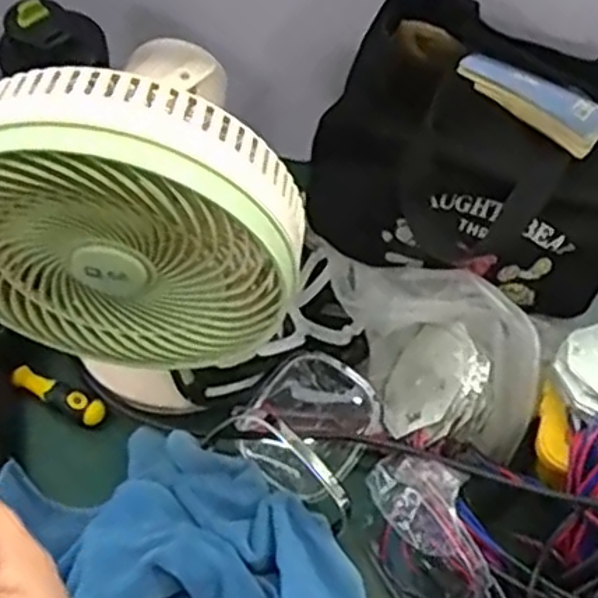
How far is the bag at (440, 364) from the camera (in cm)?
65.0
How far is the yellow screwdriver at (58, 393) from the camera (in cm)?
69.1
